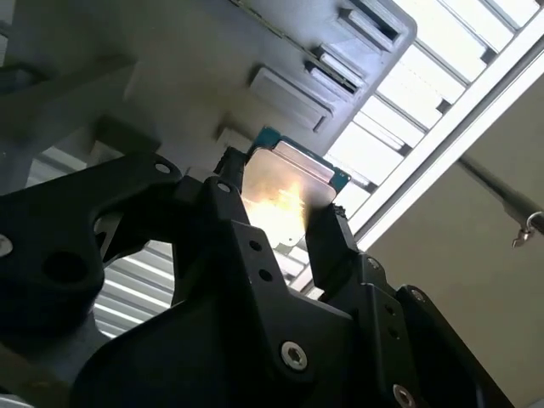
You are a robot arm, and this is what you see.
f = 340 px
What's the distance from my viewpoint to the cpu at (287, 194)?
0.144 m
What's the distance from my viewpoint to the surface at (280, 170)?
0.139 m
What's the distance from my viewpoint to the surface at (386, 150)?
0.262 m
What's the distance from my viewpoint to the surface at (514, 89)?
0.235 m
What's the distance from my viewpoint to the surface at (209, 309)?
0.073 m
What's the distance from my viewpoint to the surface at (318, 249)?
0.142 m
